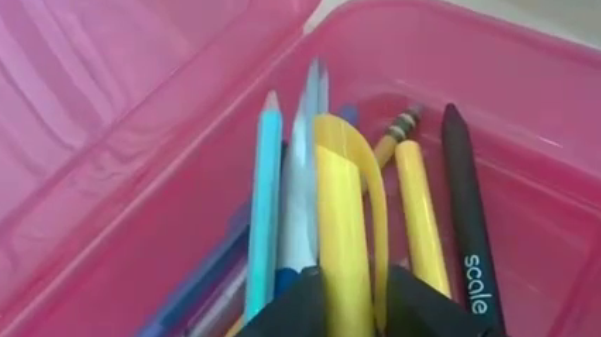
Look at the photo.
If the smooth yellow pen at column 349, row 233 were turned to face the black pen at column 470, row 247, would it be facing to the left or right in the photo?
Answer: right
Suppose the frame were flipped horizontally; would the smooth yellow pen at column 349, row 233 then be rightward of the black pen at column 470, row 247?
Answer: yes
